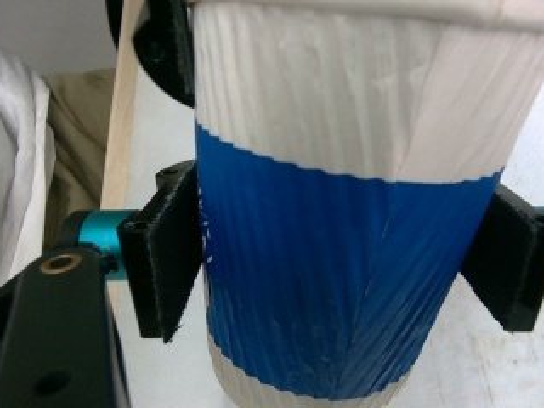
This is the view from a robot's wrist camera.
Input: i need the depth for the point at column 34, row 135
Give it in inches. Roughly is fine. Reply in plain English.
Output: The estimated depth of the point at column 34, row 135 from the camera is 10 in.
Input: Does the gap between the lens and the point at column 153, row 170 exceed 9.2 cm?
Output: yes
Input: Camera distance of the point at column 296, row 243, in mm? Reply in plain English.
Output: The distance between the lens and the point at column 296, row 243 is 61 mm.
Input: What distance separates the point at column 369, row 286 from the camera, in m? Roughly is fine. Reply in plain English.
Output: The distance from the camera to the point at column 369, row 286 is 0.06 m.
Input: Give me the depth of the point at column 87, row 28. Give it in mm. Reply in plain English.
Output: The point at column 87, row 28 is at a depth of 1063 mm.
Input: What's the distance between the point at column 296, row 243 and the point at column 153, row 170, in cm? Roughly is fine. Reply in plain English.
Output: A string stretched from the point at column 296, row 243 to the point at column 153, row 170 would measure 15 cm.
